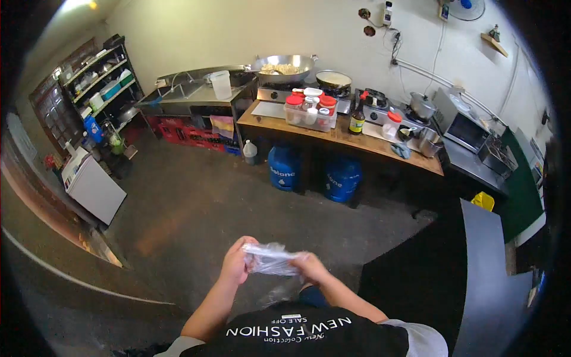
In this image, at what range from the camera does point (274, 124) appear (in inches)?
45.93

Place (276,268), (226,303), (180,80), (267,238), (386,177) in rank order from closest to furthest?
(226,303)
(276,268)
(386,177)
(267,238)
(180,80)

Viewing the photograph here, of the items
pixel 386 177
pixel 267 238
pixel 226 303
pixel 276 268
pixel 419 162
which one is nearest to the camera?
pixel 226 303

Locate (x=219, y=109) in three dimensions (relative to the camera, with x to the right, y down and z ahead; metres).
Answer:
(-0.571, -0.709, 1.584)

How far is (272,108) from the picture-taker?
48.70 inches

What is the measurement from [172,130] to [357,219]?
2469 mm

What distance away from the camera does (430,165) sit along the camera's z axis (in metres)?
0.89

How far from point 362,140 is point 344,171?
1.417 feet

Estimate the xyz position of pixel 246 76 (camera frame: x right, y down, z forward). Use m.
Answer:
(-0.321, -1.045, 1.548)

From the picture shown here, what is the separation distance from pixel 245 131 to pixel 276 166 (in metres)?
0.50

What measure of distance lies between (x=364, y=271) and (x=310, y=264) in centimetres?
105.6

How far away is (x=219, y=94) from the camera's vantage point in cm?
140.9

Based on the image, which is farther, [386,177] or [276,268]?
[386,177]

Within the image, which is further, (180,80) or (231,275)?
(180,80)

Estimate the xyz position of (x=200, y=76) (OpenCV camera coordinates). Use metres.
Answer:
(-0.987, -1.328, 1.831)

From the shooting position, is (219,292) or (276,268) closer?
(219,292)

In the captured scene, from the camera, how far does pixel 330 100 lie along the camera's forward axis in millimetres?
1020

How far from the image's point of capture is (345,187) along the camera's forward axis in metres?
1.44

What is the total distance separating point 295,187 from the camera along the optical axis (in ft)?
5.40

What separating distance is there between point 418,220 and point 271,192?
136.5 centimetres

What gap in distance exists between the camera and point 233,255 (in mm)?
380

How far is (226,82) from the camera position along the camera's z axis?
135.0 cm

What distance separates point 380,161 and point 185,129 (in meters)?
2.16
